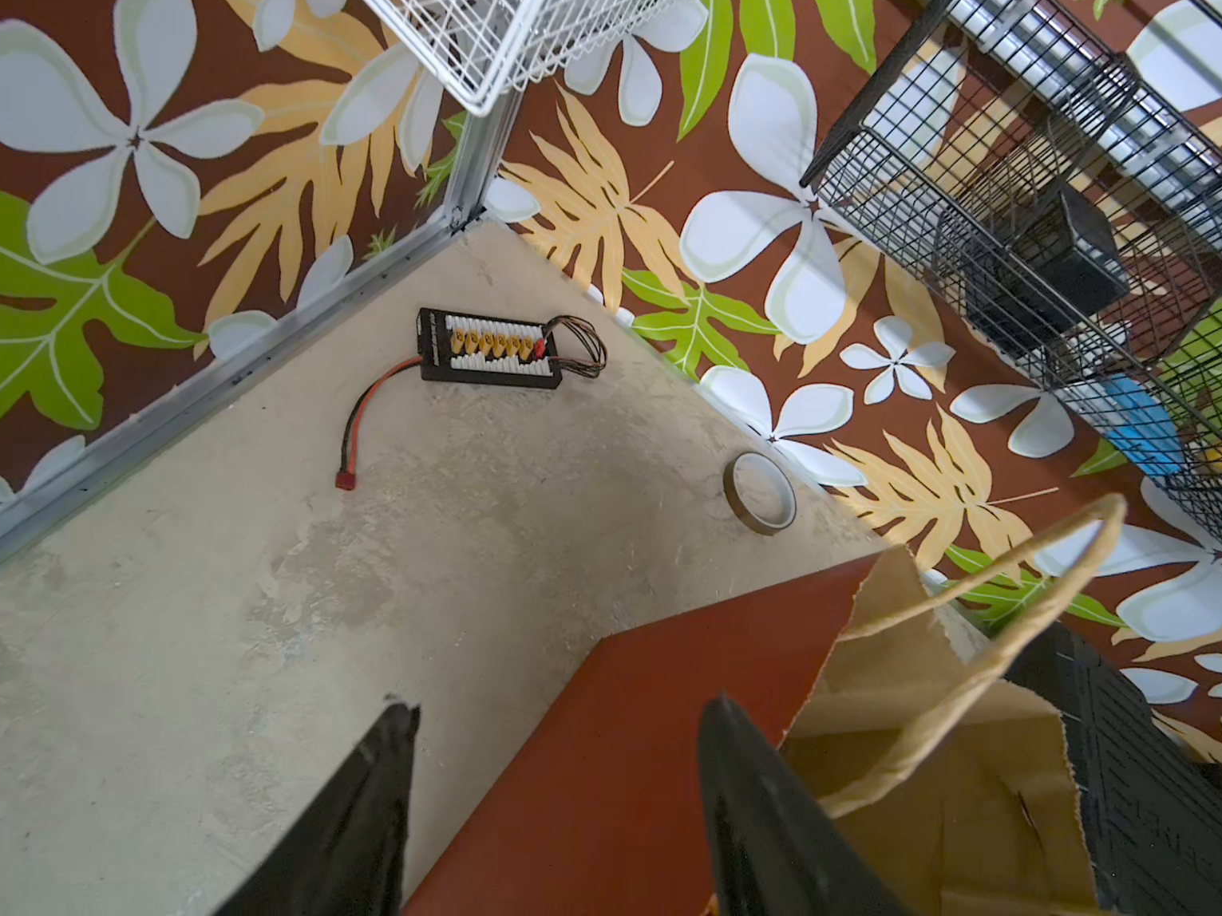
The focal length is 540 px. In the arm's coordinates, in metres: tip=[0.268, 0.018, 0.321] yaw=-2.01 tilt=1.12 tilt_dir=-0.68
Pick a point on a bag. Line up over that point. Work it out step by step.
Bag: at (637, 747)
Where the gripper would land: (351, 792)
Error right in the picture ≈ 0.091 m
Error up in the picture ≈ 0.011 m
Picture right, in the arm's axes = (cos(yaw), sin(yaw)) = (cos(-2.01), sin(-2.01)) = (-0.425, -0.905)
Picture up, in the arm's axes = (-sin(yaw), cos(yaw)) = (0.905, -0.425)
Move = error right * picture right + error up * picture up = 0.091 * (-0.425, -0.905) + 0.011 * (0.905, -0.425) = (-0.029, -0.087) m
Target = tip + move = (0.268, 0.018) + (-0.029, -0.087) = (0.239, -0.069) m
Length of the move = sqrt((-0.029)^2 + (-0.087)^2) = 0.092 m
Lined up to begin with (within 0.02 m)? 0.092 >= 0.02, so no
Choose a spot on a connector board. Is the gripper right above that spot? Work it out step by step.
Connector board: at (488, 355)
Where the gripper would land: (351, 792)
Error right in the picture ≈ 0.053 m
Error up in the picture ≈ 0.332 m
Picture right, in the arm's axes = (cos(yaw), sin(yaw)) = (cos(-2.01), sin(-2.01)) = (-0.425, -0.905)
Picture up, in the arm's axes = (-sin(yaw), cos(yaw)) = (0.905, -0.425)
Move = error right * picture right + error up * picture up = 0.053 * (-0.425, -0.905) + 0.332 * (0.905, -0.425) = (0.278, -0.189) m
Target = tip + move = (0.268, 0.018) + (0.278, -0.189) = (0.546, -0.171) m
Length of the move = sqrt(0.278^2 + (-0.189)^2) = 0.336 m
Lined up (within 0.02 m)? 0.336 >= 0.02, so no
